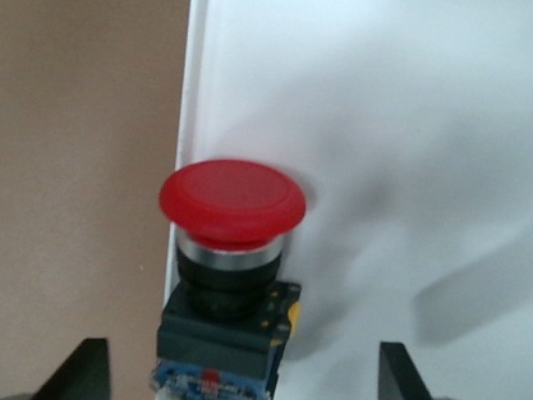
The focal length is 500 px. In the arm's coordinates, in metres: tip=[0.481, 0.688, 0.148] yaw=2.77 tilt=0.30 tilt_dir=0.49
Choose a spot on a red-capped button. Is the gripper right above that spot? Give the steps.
Red-capped button: pixel (229, 292)
Going straight down, the gripper lands at: (275, 280)
Offset right in the picture ≈ -0.016 m
Offset up in the picture ≈ 0.005 m, ignoring height (the point only appears below the landing spot because of the viewpoint)
Picture right, in the arm's axes = (cos(yaw), sin(yaw)) = (cos(2.77), sin(2.77)) = (-0.932, 0.363)
Picture up, in the arm's axes = (-sin(yaw), cos(yaw)) = (-0.363, -0.932)
Move = offset right × picture right + offset up × picture up = -0.016 × (-0.932, 0.363) + 0.005 × (-0.363, -0.932) = (0.013, -0.010) m
New position = tip + move = (0.481, 0.688) + (0.013, -0.010) = (0.494, 0.678) m
Length of the move = √(0.013² + (-0.010)²) = 0.016 m
Lined up (within 0.02 m)? 0.016 < 0.02, so yes
